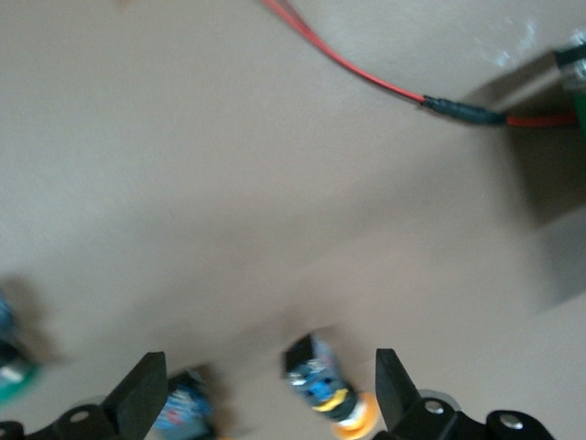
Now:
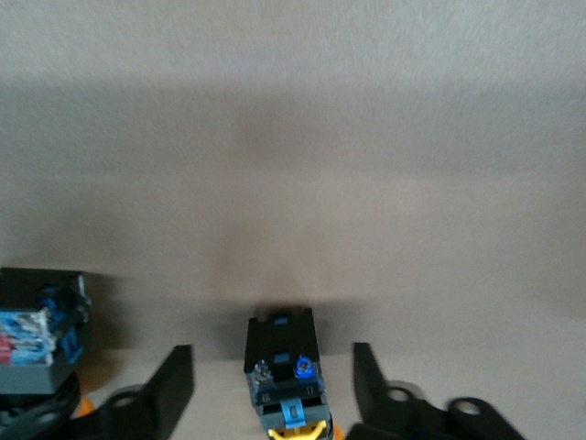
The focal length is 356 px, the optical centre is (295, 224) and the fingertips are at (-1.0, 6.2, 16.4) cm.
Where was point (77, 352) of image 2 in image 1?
[210, 408]
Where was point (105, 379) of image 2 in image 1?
[227, 419]
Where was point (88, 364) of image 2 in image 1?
[217, 413]
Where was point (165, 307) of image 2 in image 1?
[239, 367]
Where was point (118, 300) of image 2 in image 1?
[215, 373]
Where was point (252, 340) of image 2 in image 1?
[286, 362]
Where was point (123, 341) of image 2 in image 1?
[228, 396]
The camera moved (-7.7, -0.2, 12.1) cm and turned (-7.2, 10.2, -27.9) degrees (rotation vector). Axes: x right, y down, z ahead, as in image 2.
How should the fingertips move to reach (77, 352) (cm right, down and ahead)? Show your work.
In image 1: (210, 408)
Lens distortion: small
Without the rotation = (210, 408) rotated by (7.2, -10.2, 27.9) degrees = (77, 291)
Parallax in y = 291 − 352 = -61 px
Pixels from centre = 291 − 224 = 67 px
Depth = (focal length × move down − pixels from centre × move ahead) / parallax = (356 × (-0.2) − 67 × 12.1) / (-61) = (-71.2 − 810.7) / (-61) = -881.9 / (-61) = 14.5 cm
Right of the camera = (x − centre x) × depth / focal length = (77 − 295) × 14.5 / 356 = -8.9 cm
Down from the camera = (y − centre y) × depth / focal length = (352 − 224) × 14.5 / 356 = 5.2 cm
From the fingertips = (right, down, depth) − fingertips = (-8.9, 5.2, 14.5) − (-1.0, 6.2, 16.4) = (-7.9, -1.0, -1.9) cm
Would closing now pinch that exact spot? no
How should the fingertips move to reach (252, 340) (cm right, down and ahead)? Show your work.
In image 1: (286, 362)
Lens distortion: small
Without the rotation = (286, 362) rotated by (7.2, -10.2, 27.9) degrees = (172, 283)
Parallax in x = 172 − 252 = -80 px
Pixels from centre = 172 − 295 = -123 px
Depth = (focal length × move right − pixels from centre × move ahead) / parallax = (356 × (-7.7) − (-123) × 12.1) / (-80) = (-2741.2 − (-1488.3)) / (-80) = -1252.9 / (-80) = 15.7 cm
Right of the camera = (x − centre x) × depth / focal length = (252 − 295) × 15.7 / 356 = -1.9 cm
Down from the camera = (y − centre y) × depth / focal length = (340 − 224) × 15.7 / 356 = 5.1 cm
From the fingertips = (right, down, depth) − fingertips = (-1.9, 5.1, 15.7) − (-1.0, 6.2, 16.4) = (-0.9, -1.1, -0.7) cm
Would closing now pinch that exact spot? maybe
